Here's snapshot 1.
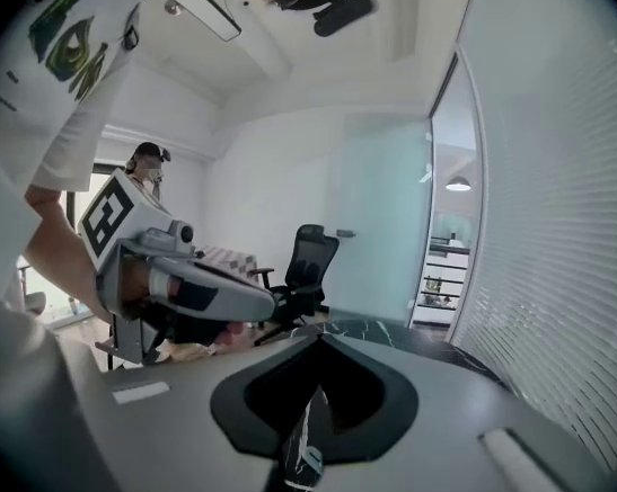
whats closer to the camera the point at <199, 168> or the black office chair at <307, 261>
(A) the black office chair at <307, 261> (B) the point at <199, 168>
A
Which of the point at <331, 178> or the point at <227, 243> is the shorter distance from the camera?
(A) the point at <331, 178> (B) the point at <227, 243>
A
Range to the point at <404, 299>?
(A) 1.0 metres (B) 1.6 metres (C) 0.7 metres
B
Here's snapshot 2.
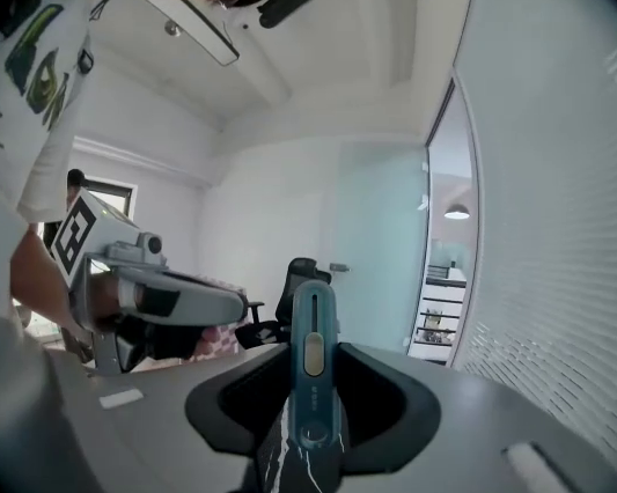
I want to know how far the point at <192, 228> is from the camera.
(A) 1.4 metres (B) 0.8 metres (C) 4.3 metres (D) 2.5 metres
D
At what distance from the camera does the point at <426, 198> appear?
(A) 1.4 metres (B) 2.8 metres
A
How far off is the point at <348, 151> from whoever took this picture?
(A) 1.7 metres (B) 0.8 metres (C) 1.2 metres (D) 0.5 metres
A
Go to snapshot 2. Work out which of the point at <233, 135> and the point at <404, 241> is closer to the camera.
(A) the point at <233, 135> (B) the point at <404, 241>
B
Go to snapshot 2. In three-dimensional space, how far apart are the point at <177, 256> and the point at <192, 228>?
0.5 metres.
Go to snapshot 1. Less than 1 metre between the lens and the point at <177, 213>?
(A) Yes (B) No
B
